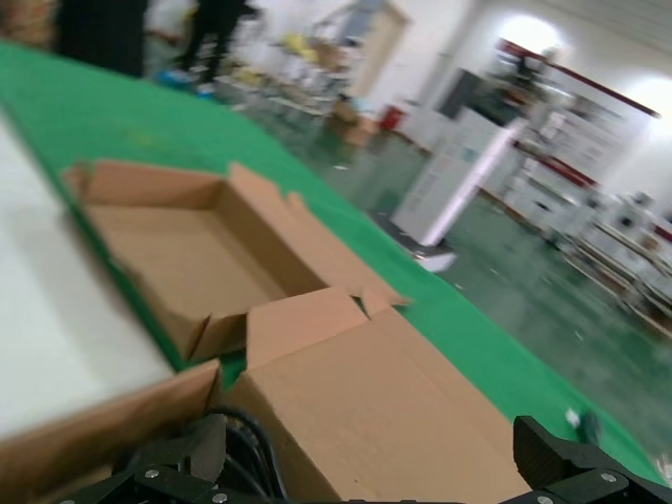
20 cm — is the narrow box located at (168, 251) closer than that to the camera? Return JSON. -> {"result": false}
